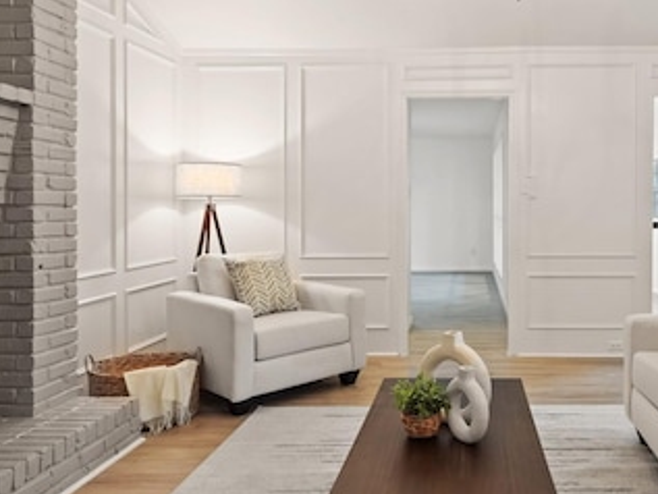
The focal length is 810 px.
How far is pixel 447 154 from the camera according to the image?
12794 millimetres

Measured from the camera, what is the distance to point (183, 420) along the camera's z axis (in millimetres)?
4212

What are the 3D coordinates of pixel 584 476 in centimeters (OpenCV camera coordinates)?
(102, 92, 311)

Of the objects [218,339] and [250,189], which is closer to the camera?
[218,339]

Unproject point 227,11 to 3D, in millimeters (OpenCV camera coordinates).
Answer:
(-668, -1590, 5708)

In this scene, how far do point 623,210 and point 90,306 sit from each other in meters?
3.75

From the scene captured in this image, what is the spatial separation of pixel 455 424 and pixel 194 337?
2609 mm

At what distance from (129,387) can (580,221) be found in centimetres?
351

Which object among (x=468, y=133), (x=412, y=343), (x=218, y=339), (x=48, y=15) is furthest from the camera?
(x=468, y=133)

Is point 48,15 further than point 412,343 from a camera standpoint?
No

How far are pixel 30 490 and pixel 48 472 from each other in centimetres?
15

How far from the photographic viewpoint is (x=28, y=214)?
11.5ft

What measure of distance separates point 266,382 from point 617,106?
132 inches

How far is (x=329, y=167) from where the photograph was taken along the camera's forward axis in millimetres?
6175

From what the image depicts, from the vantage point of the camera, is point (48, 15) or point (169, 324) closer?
point (48, 15)

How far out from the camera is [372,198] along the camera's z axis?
20.1ft

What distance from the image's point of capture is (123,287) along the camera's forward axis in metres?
5.13

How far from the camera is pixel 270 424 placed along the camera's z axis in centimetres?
415

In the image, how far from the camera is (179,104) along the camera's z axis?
19.9ft

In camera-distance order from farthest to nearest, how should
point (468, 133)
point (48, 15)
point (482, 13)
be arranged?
point (468, 133) > point (482, 13) > point (48, 15)

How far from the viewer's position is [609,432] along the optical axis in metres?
3.74

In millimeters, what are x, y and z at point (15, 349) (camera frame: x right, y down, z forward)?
(-1272, 428, 3496)

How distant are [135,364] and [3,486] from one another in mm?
1642
